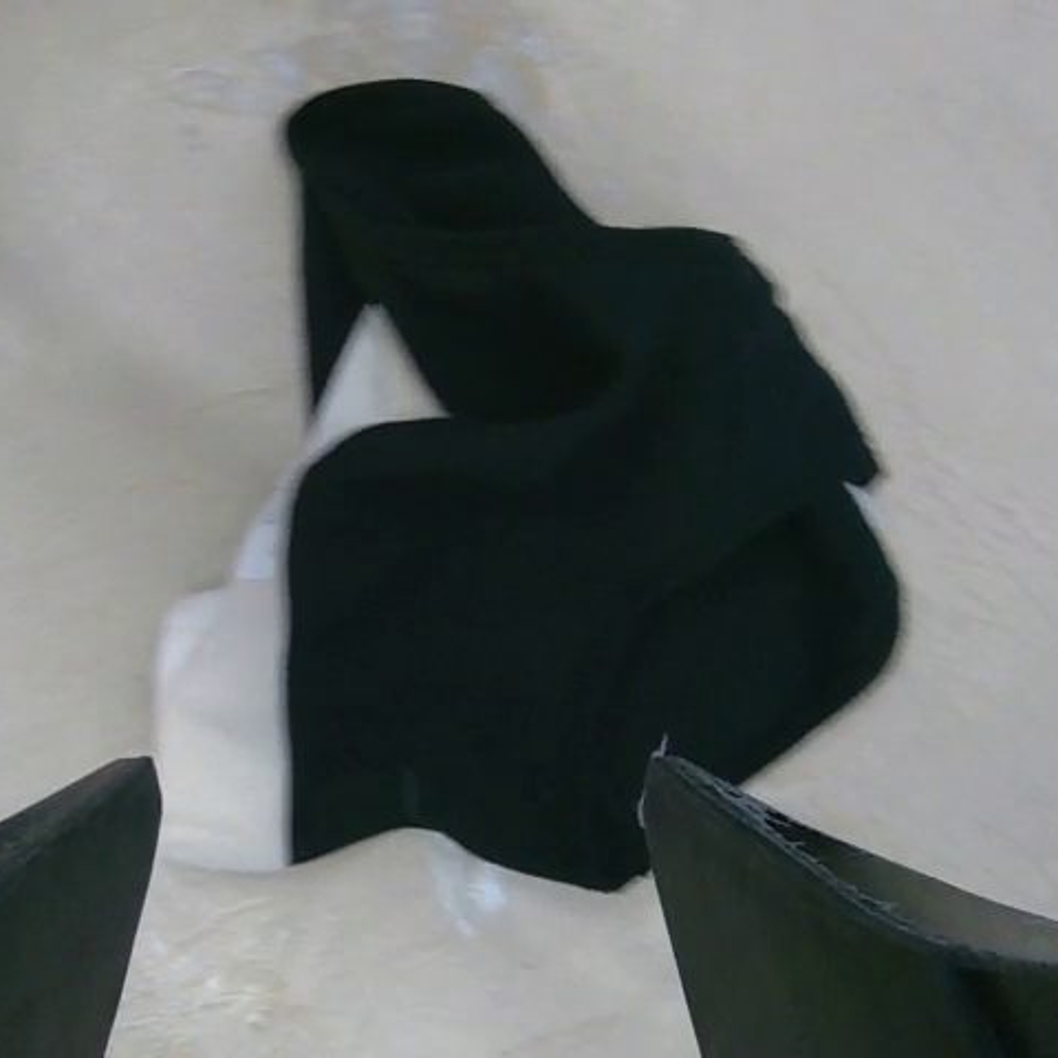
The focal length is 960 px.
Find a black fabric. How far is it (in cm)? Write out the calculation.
Location: (587, 571)
Edges: (592, 221), (592, 887)
Apparent span = 887 − 221 = 666 px
Real span ≈ 19.0 cm
Depth = focal length × real span ÷ apparent span = 960 × 19.0 ÷ 666 = 27.4 cm
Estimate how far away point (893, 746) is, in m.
0.285
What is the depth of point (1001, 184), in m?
0.299
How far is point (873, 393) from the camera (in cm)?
29.2
